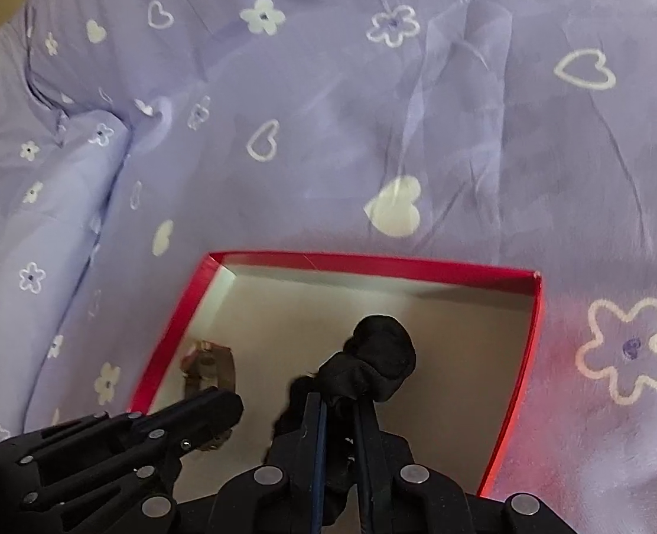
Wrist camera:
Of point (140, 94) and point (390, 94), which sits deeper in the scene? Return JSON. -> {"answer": "point (140, 94)"}
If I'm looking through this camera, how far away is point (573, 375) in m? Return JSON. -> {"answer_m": 0.106}
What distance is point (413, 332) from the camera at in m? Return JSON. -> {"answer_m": 0.151}
